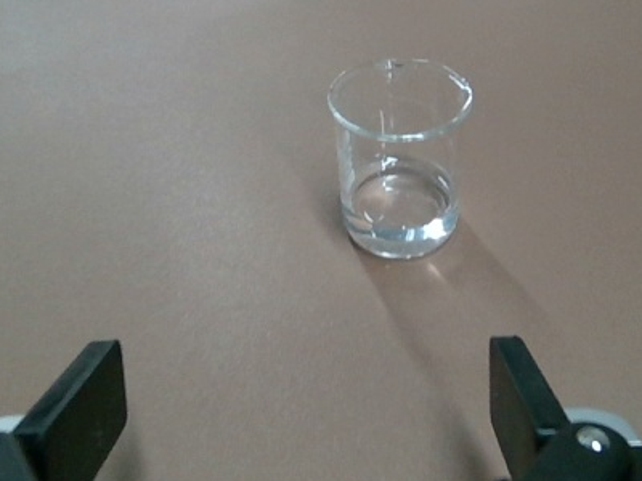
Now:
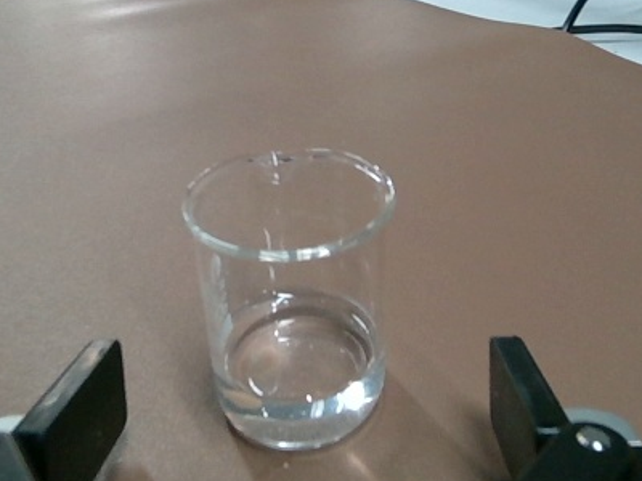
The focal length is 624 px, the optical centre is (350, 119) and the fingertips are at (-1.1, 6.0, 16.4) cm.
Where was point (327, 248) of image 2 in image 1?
[422, 134]
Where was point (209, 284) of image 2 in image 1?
[341, 148]
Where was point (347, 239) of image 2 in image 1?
[437, 129]
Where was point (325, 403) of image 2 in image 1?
[415, 231]
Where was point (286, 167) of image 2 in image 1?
[397, 71]
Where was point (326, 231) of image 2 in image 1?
[423, 120]
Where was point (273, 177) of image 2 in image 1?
[387, 77]
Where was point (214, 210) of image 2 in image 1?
[347, 101]
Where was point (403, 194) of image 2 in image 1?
[489, 87]
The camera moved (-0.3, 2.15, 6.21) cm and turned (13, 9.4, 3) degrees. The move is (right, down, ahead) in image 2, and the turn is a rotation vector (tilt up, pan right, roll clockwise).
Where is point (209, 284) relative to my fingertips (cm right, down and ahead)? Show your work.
In image 1: (341, 148)
Lens distortion: small
Without the rotation = (341, 148) rotated by (-13, -9.4, -3) degrees = (240, 299)
Parallax in x = 240 - 209 = 31 px
Pixels from centre = 240 - 350 = -110 px
Depth = (focal length × move right - pixels from centre × move ahead) / parallax = (624 × (-0.3) - (-110) × 6.21) / 31 = (-187.2 - (-683.1)) / 31 = 495.9 / 31 = 16.0 cm
Right of the camera = (x - centre x) × depth / focal length = (209 - 350) × 16.0 / 624 = -3.6 cm
Down from the camera = (y - centre y) × depth / focal length = (284 - 119) × 16.0 / 624 = 4.2 cm
From the fingertips = (right, down, depth) - fingertips = (-3.6, 4.2, 16.0) - (-1.1, 6.0, 16.4) = (-2.5, -1.8, -0.4) cm
Between the fingers? maybe
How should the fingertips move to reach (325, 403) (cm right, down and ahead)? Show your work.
In image 1: (415, 231)
Lens distortion: small, but there's too little parallax to triangulate reliably
Estimated depth ≈ 15.6 cm
Right of the camera = (x - centre x) × depth / focal length = (325 - 350) × 15.6 / 624 = -0.6 cm
Down from the camera = (y - centre y) × depth / focal length = (403 - 119) × 15.6 / 624 = 7.1 cm
From the fingertips = (right, down, depth) - fingertips = (-0.6, 7.1, 15.6) - (-1.1, 6.0, 16.4) = (0.5, 1.1, -0.8) cm
Between the fingers? maybe
